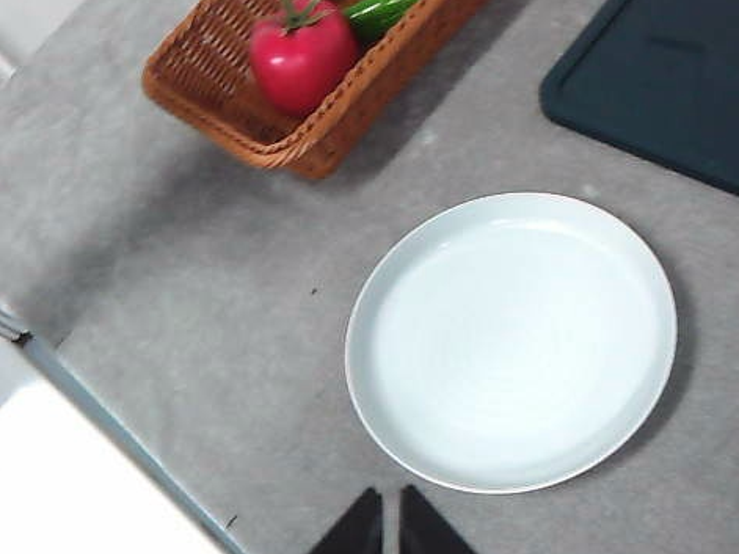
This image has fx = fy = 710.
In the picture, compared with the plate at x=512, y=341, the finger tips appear lower.
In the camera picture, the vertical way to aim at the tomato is up.
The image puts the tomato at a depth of 18.3 inches.
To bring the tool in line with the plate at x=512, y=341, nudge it right.
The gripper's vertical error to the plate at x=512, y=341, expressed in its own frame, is 3.0 inches down.
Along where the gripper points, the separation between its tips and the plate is 10.8 inches.
